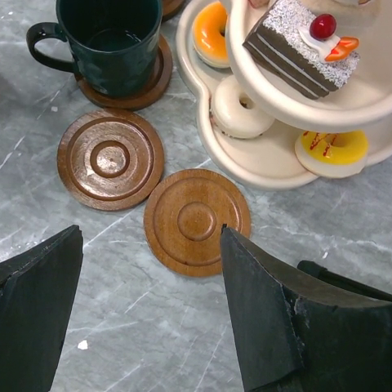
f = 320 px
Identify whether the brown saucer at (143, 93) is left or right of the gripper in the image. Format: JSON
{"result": "left"}

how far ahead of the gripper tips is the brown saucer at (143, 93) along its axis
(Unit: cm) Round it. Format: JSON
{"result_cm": 22}

